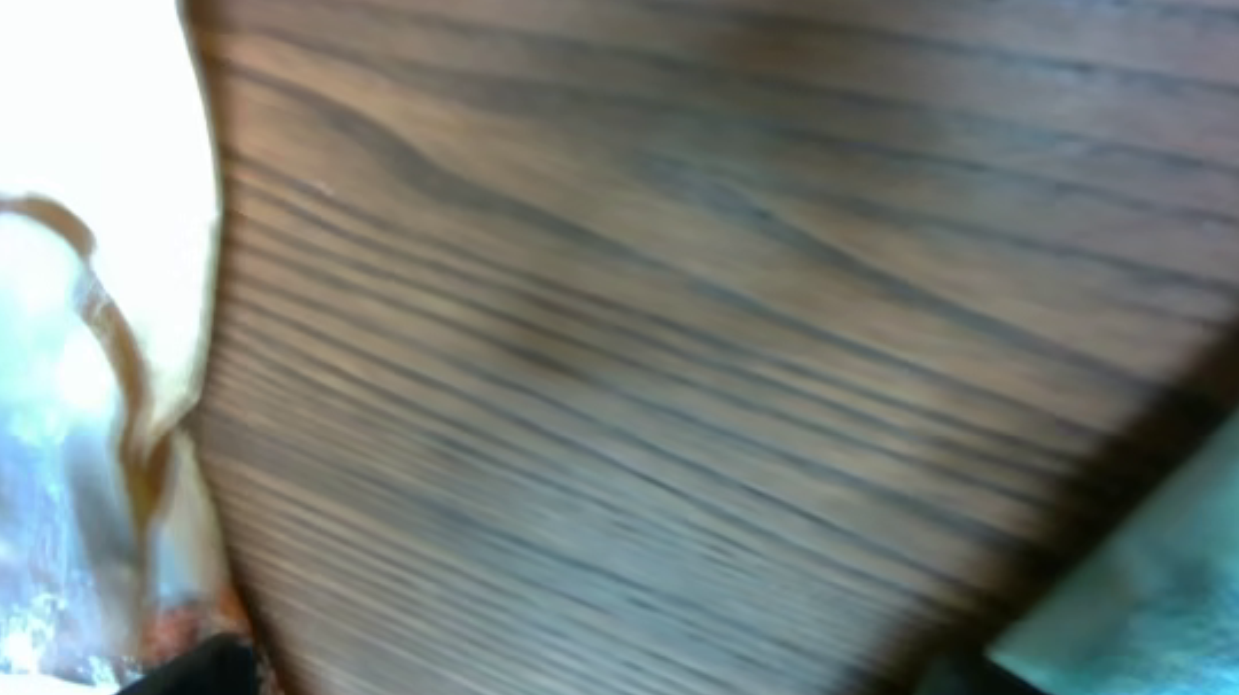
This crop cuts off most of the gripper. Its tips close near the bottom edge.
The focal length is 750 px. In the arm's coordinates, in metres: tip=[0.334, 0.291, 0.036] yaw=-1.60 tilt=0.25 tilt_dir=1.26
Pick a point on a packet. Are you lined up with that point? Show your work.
Packet: at (56, 583)
Where the gripper would land: (664, 520)
Gap right in the image ≈ -0.115 m
Gap up in the image ≈ -0.017 m
Image right, in the arm's axes = (cos(yaw), sin(yaw)) = (cos(-1.60), sin(-1.60)) = (-0.029, -1.000)
Image up, in the arm's axes = (-sin(yaw), cos(yaw)) = (1.000, -0.029)
Move = gap right · image right + gap up · image up = -0.115 · (-0.029, -1.000) + (-0.017) · (1.000, -0.029) = (-0.014, 0.115) m
Goal = tip + move = (0.334, 0.291) + (-0.014, 0.115) = (0.320, 0.406) m
Distance to move = √((-0.014)² + 0.115²) = 0.116 m
Lined up (within 0.02 m)? 0.116 ≥ 0.02, so no
